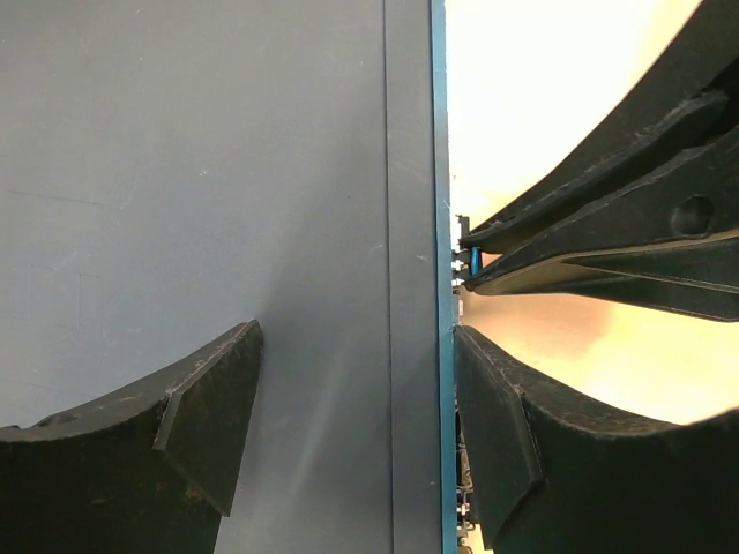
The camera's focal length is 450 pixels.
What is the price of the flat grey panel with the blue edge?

The price of the grey panel cannot be determined from the photo.

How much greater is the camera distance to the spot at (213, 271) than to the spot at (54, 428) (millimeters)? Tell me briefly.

87 millimetres, approximately.

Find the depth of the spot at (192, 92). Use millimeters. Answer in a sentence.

It's about 156 millimetres away.

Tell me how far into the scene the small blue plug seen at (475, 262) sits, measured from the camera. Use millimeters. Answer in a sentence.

That's 159 millimetres.

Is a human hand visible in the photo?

No, there is no human hand visible in the photo.

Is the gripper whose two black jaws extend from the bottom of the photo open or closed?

It is open.

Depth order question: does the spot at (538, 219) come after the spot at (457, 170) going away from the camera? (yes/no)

no

